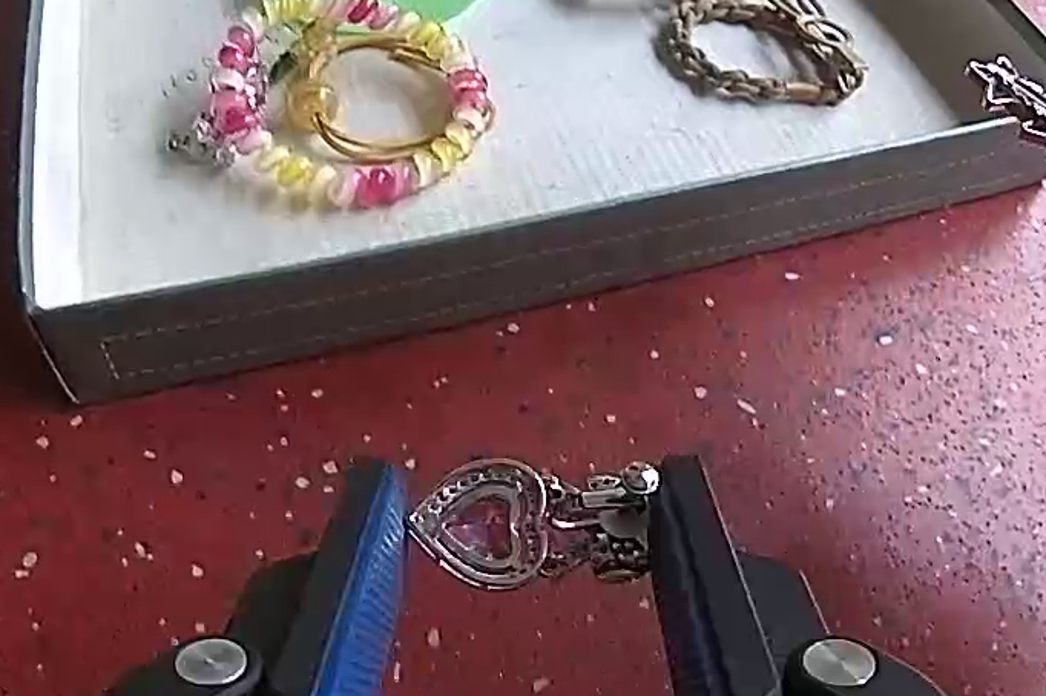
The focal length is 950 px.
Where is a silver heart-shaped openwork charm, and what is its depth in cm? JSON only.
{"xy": [525, 523], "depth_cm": 12.5}
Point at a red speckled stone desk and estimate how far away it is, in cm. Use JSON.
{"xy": [977, 572], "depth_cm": 18.7}
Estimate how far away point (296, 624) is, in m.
0.084
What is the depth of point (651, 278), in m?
0.230
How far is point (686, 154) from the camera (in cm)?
25.8
